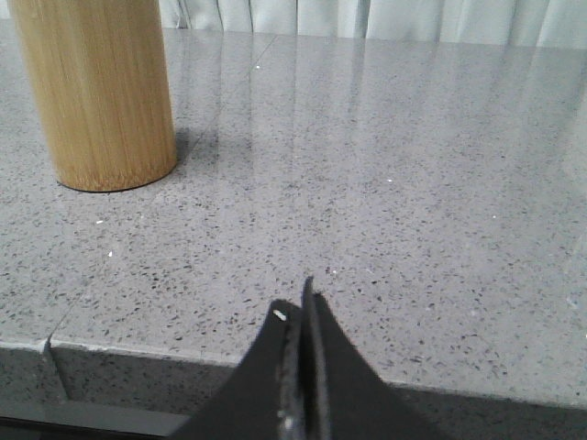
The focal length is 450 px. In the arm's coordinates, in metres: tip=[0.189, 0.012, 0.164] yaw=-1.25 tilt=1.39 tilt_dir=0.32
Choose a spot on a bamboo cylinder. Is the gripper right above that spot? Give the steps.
Bamboo cylinder: pixel (96, 90)
Spot straight below the gripper: below the image
Gap right in the image: about -0.111 m
Gap up in the image: about 0.167 m
Image right, in the arm's axes = (cos(yaw), sin(yaw)) = (cos(-1.25), sin(-1.25)) = (0.315, -0.949)
Image up, in the arm's axes = (-sin(yaw), cos(yaw)) = (0.949, 0.315)
Move = gap right * image right + gap up * image up = -0.111 * (0.315, -0.949) + 0.167 * (0.949, 0.315) = (0.124, 0.158) m
Target = tip + move = (0.189, 0.012) + (0.124, 0.158) = (0.313, 0.170) m
Length of the move = sqrt(0.124^2 + 0.158^2) = 0.201 m
Lined up (within 0.02 m)? 0.201 >= 0.02, so no
